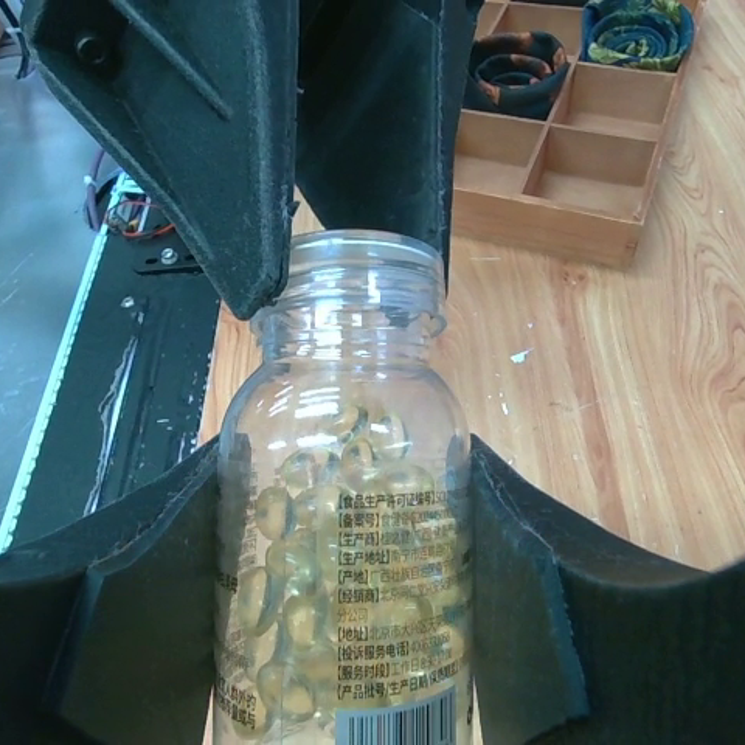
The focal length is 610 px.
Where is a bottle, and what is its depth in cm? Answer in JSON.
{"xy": [343, 590], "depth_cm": 9.5}
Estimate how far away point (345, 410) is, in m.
0.10
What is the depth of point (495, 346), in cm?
42.6
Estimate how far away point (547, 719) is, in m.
0.07
